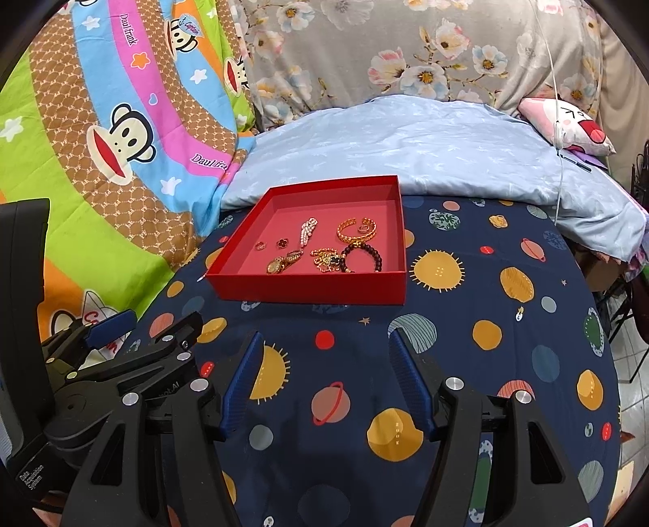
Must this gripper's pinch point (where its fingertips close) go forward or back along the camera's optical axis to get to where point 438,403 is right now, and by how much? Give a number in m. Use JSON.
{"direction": "back", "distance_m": 0.062}

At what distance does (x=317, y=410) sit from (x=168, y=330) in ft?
0.473

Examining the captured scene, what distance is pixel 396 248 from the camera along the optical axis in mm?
331

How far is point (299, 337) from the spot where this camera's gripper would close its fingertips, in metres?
0.137

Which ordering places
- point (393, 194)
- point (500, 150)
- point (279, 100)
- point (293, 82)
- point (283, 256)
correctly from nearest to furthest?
point (283, 256) → point (393, 194) → point (500, 150) → point (293, 82) → point (279, 100)

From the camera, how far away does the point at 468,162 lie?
0.444 meters

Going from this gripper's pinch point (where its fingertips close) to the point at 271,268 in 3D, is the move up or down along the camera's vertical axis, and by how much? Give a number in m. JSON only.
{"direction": "up", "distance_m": 0.042}

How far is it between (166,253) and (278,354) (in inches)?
12.45

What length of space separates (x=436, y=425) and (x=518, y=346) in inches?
8.27

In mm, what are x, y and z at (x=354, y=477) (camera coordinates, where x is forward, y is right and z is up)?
(150, 23, -162)

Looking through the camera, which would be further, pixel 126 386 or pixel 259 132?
pixel 259 132

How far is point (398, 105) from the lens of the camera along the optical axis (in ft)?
2.861

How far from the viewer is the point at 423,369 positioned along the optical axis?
0.272ft

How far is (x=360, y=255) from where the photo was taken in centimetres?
33.6

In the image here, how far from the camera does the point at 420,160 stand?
46.9cm

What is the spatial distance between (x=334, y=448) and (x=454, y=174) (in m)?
0.471

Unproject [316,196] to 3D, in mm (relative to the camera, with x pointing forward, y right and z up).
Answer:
(450, -18, 141)

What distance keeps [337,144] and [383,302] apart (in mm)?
536

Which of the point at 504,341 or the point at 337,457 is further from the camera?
the point at 504,341

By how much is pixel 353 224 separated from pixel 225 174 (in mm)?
397

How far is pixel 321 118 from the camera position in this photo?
92.3 centimetres

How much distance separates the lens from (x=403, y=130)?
0.661m

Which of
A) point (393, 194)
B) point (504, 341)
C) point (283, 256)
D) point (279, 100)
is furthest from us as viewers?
point (279, 100)

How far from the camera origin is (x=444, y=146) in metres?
0.524

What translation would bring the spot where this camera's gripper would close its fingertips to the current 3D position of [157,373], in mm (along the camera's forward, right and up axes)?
(-45, -74, -7)

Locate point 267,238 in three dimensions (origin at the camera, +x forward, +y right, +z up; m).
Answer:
(0.413, -0.098, 0.057)

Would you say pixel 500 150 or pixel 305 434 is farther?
pixel 500 150
